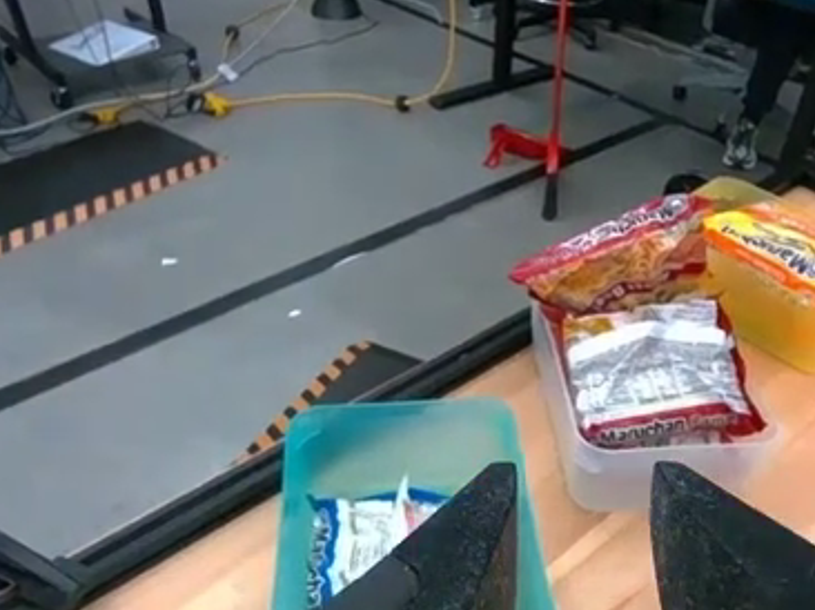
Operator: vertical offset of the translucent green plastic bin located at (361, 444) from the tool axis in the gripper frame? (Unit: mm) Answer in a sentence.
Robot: The up/down move of the end effector in its own frame that lines it up with the translucent green plastic bin located at (361, 444) is 136 mm down.
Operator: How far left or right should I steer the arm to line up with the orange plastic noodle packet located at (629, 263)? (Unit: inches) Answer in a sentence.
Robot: The lateral shift required before the jaws line up with the orange plastic noodle packet located at (629, 263) is 2.5 in right.
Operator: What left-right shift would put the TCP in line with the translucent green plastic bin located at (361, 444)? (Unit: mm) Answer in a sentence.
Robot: I need to move sideways to line up with the translucent green plastic bin located at (361, 444), and the move is 102 mm left.
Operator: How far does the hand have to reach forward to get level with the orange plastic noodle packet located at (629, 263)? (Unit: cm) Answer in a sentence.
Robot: Ignoring sideways offset, the orange plastic noodle packet located at (629, 263) is ahead of the fingertips along the gripper's pointing direction by 36.5 cm.
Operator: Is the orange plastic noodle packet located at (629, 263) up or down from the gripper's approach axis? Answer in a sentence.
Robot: In the tool frame, pointing straight at the orange plastic noodle packet located at (629, 263) requires the gripper to move down.
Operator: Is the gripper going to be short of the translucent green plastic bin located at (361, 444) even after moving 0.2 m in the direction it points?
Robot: yes
